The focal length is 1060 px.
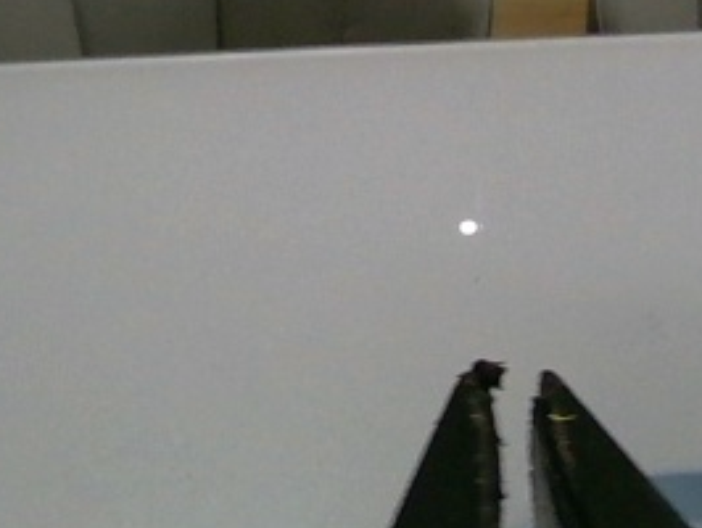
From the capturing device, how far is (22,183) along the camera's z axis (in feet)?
2.086

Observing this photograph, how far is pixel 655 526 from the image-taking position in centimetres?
7.9

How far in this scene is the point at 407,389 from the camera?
48.3 centimetres

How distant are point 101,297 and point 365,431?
16.6cm

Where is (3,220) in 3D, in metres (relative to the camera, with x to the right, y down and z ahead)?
(-0.196, -0.025, 0.604)

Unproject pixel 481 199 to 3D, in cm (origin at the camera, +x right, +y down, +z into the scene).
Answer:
(7.5, -3.7, 60.1)

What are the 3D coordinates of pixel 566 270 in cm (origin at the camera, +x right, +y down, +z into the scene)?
(11.1, 0.3, 54.5)

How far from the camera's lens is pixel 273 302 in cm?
53.7

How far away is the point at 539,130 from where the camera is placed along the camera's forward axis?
0.656 m

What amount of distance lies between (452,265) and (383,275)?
3.7cm

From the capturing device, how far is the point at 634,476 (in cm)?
8.4

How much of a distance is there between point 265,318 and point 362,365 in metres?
0.060

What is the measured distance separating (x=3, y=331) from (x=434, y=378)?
21.3 cm

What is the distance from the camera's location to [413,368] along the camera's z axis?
494mm

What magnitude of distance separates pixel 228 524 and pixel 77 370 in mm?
121

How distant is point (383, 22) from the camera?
0.863 meters

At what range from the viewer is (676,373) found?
18.98 inches

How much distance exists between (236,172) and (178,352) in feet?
0.513
